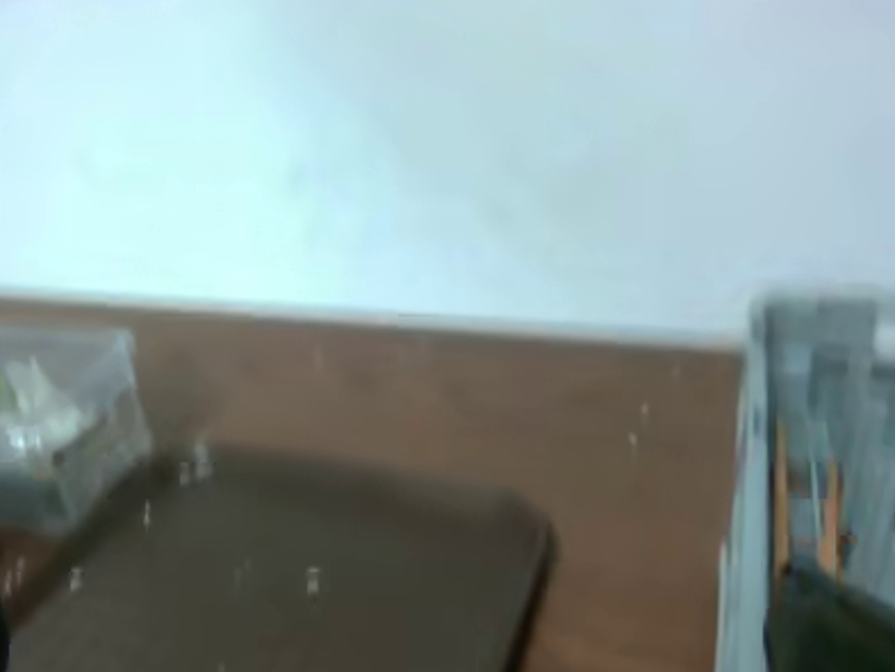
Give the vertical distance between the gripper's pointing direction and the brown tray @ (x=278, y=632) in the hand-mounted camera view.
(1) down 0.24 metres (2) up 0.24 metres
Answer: (1) down 0.24 metres
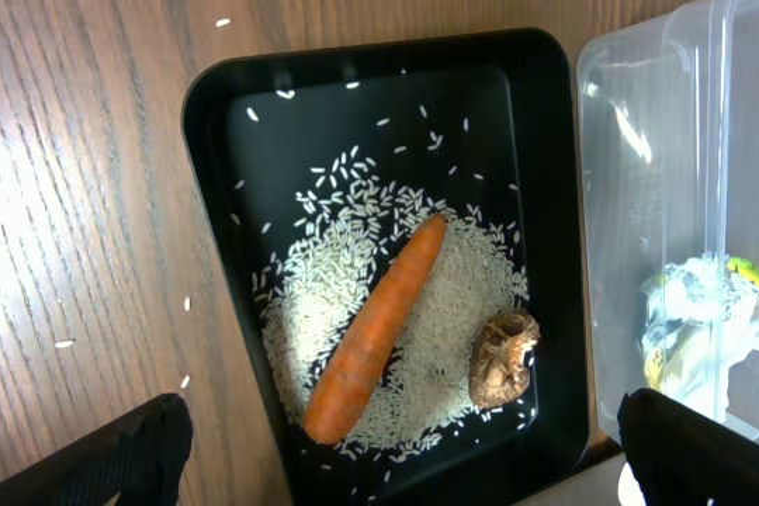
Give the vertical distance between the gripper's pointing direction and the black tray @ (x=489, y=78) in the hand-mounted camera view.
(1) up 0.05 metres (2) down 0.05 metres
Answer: (1) up 0.05 metres
